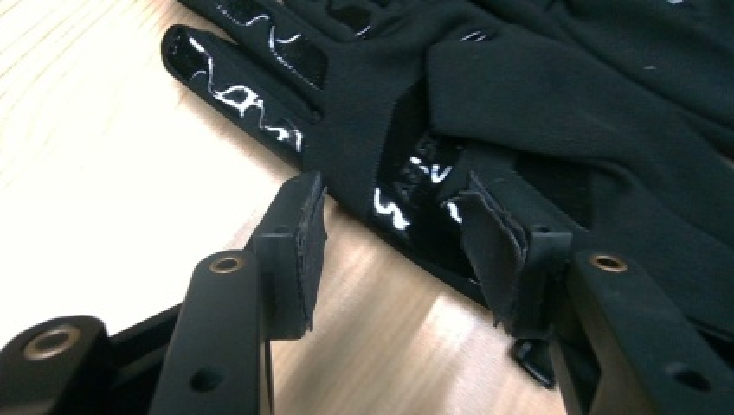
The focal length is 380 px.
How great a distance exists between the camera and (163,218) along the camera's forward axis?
108 mm

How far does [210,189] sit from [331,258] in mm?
42

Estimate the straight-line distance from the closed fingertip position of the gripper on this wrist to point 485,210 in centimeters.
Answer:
3.1

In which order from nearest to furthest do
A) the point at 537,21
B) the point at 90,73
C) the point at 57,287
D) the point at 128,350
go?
the point at 128,350, the point at 57,287, the point at 90,73, the point at 537,21

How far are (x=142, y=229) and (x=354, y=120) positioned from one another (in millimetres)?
68

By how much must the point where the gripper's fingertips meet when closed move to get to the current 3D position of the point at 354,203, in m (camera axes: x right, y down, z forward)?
(-0.013, -0.003, -0.013)

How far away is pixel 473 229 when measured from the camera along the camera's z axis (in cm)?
9.2

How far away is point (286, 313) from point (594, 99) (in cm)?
12.5

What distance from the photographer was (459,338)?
110 millimetres

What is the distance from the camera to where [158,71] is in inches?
4.84

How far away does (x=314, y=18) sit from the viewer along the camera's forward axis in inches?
4.75

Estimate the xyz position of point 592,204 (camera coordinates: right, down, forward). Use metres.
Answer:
(0.069, -0.001, 0.114)

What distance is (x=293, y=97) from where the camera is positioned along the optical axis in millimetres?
110

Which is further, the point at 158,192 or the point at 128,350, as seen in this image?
the point at 158,192

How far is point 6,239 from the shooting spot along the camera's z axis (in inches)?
3.94

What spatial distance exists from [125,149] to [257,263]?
0.07 metres

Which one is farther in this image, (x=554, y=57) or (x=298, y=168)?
(x=554, y=57)

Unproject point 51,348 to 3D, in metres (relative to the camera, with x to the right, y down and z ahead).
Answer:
(-0.046, 0.021, 0.055)

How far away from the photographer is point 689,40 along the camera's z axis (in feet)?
0.48

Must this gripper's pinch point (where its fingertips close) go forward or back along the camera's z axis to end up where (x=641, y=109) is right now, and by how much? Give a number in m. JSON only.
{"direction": "forward", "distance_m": 0.019}

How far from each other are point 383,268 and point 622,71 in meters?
0.12

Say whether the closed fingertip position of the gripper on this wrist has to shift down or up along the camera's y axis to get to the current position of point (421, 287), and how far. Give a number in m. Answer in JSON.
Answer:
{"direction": "down", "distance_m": 0.022}

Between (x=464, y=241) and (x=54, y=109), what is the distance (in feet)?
0.42

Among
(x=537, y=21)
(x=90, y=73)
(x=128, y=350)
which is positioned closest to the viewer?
(x=128, y=350)

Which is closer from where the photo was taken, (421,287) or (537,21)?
(421,287)

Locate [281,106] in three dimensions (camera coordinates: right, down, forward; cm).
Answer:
(-2.4, -2.9, 10.6)

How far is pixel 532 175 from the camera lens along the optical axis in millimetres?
114
